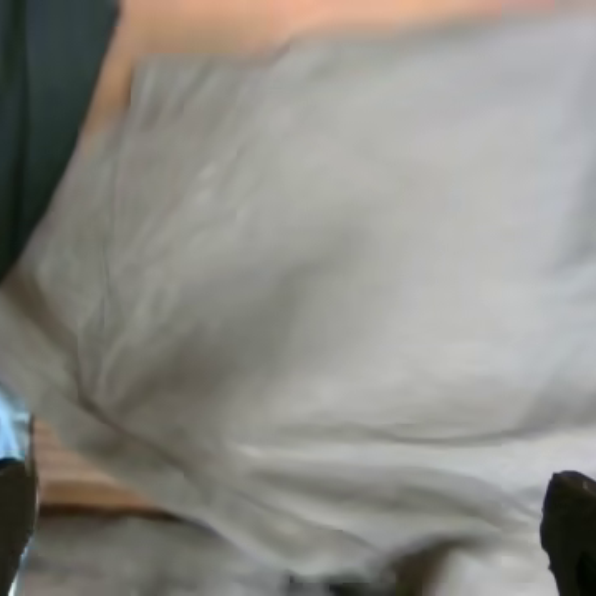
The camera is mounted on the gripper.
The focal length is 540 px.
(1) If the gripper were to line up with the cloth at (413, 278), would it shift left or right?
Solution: Right
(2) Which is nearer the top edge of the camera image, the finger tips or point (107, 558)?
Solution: The finger tips
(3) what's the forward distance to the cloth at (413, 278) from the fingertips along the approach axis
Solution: 0.179 metres
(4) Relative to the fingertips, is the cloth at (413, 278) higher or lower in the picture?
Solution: Higher
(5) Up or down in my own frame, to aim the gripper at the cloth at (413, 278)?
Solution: Down
